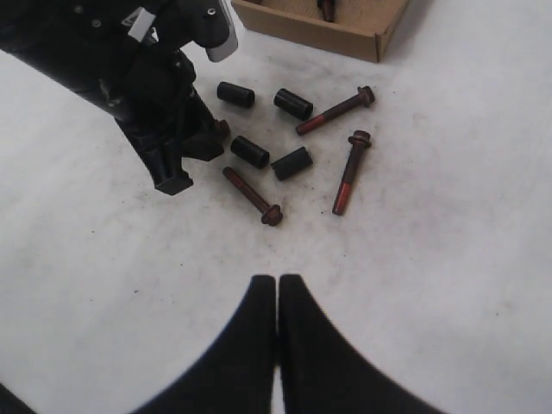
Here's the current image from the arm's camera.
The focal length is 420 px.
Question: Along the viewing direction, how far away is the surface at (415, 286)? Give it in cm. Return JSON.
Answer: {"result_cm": 32.4}

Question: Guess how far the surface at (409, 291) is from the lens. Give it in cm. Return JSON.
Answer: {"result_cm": 32.4}

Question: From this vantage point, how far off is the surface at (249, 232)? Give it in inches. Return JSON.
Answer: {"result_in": 14.6}

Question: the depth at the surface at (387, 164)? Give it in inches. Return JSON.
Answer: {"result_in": 14.3}

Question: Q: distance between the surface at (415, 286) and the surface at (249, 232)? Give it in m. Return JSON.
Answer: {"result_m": 0.143}

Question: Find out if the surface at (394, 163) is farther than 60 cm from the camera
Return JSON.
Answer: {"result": false}

